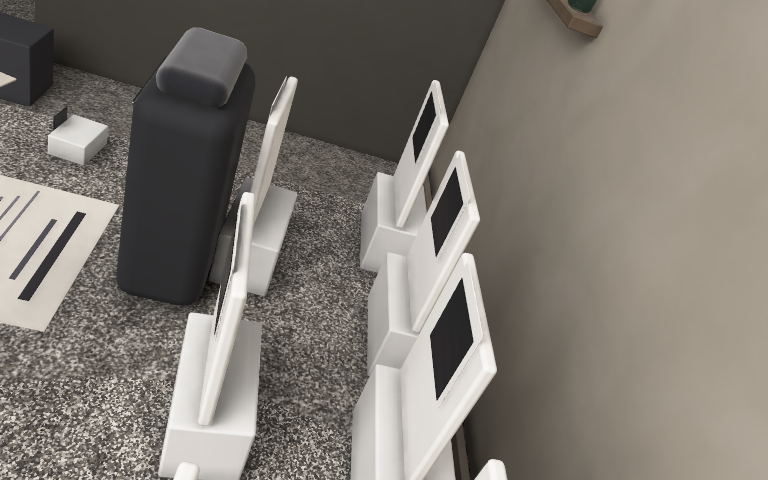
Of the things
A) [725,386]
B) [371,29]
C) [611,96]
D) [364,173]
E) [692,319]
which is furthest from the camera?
[364,173]

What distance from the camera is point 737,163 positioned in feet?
3.772

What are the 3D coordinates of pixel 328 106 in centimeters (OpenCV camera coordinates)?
(-28.5, -68.6, 311.9)

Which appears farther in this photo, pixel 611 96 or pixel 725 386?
pixel 611 96

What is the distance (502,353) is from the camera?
1.906m

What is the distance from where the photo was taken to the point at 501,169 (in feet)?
7.596

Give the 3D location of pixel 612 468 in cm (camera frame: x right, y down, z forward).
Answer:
(47.8, 47.8, 127.1)

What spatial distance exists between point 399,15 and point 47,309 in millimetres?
2270

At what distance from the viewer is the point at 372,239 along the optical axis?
4.288 ft

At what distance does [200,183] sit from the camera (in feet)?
3.026

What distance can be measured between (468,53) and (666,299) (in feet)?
6.591

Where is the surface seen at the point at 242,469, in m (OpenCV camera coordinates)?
(-0.201, 0.327, 0.864)

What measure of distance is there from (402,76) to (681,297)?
2106 millimetres

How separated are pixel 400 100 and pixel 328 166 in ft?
1.644

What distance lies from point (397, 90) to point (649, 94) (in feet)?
5.682

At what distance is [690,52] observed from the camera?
54.15 inches

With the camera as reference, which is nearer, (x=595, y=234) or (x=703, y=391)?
(x=703, y=391)

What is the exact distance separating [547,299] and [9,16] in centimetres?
251.0

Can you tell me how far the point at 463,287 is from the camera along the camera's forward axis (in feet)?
2.577

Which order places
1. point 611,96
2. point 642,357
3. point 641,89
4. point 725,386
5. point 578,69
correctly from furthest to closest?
point 578,69, point 611,96, point 641,89, point 642,357, point 725,386

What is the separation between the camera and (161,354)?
1.012 m

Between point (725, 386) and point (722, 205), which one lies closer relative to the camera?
point (725, 386)

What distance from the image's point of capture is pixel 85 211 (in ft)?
3.960
